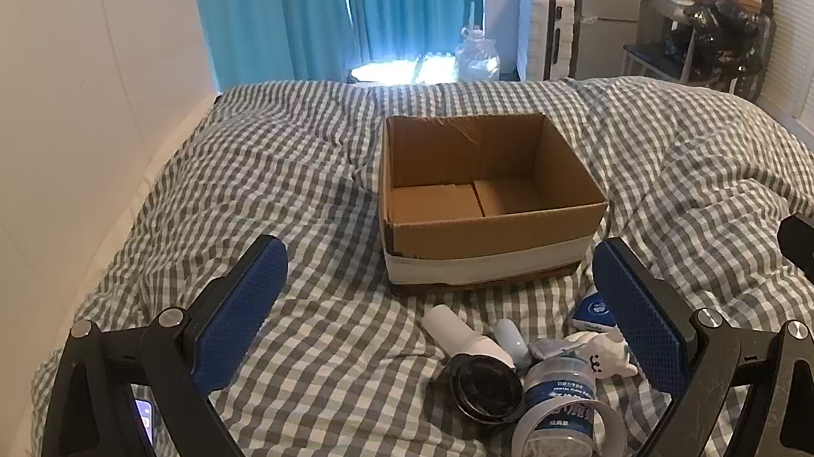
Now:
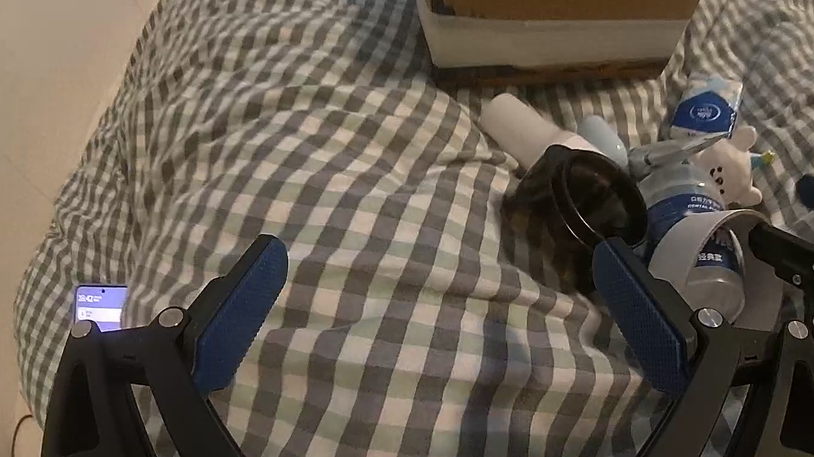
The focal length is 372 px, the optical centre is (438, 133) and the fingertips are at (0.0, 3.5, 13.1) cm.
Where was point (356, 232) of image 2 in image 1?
[334, 401]
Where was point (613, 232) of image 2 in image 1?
[493, 409]
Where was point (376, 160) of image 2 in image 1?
[347, 355]
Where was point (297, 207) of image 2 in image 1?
[299, 383]
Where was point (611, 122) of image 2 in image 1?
[524, 318]
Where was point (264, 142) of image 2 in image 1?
[275, 339]
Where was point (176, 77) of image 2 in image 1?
[198, 262]
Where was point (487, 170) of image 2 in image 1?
[420, 362]
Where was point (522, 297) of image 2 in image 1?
[430, 440]
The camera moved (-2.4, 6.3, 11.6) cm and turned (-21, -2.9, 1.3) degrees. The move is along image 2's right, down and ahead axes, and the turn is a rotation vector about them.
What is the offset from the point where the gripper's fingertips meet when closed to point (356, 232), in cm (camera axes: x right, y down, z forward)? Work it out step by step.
Same point in image 1: (334, 401)
Lens distortion: too large to triangulate
Estimated depth ~ 14.4 cm
Right of the camera ~ -3.3 cm
Down from the camera ~ 4.0 cm
Offset = (right, down, depth) - fingertips = (-3.3, 4.0, 14.4) - (0.0, 3.5, 13.1) = (-3.3, 0.5, 1.3) cm
Between the fingers? maybe
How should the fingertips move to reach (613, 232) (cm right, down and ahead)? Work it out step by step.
Same point in image 1: (493, 409)
Lens distortion: large, but it mostly cancels out here
Without the rotation = (493, 409) rotated by (21, 2.9, -1.3) degrees = (506, 237)
Parallax in x = 506 - 613 = -107 px
Pixels from centre = 506 - 438 = 68 px
Depth = (focal length * move right - pixels from centre * move ahead) / parallax = (372 * (-2.4) - 68 * 11.6) / (-107) = (-892.8 - 788.8) / (-107) = -1681.6 / (-107) = 15.7 cm
Right of the camera ~ 8.2 cm
Down from the camera ~ 4.7 cm
Offset = (right, down, depth) - fingertips = (8.2, 4.7, 15.7) - (0.0, 3.5, 13.1) = (8.2, 1.2, 2.6) cm
Between the fingers? no
